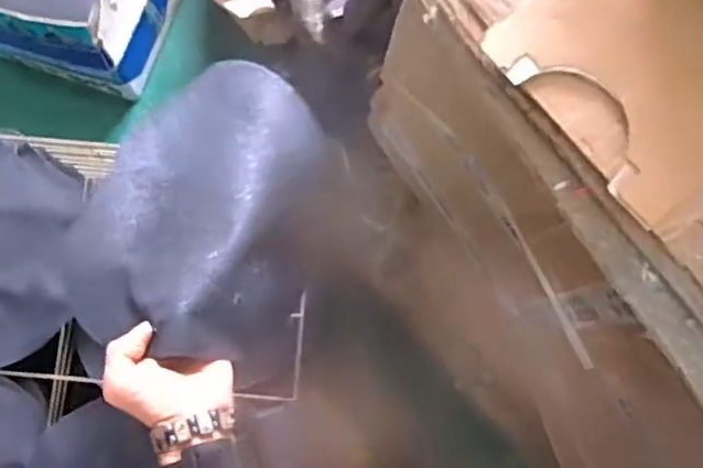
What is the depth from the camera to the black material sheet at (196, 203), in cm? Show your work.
Edge pixels: (243, 60), (243, 385)
Real size parallel to the image plane ≈ 32.0 cm
Size in pixels = 385 − 60 = 325 px
Focal length ≈ 660 px
Distance = focal length × real size / size in pixels = 660 × 32.0 / 325 = 65.0 cm
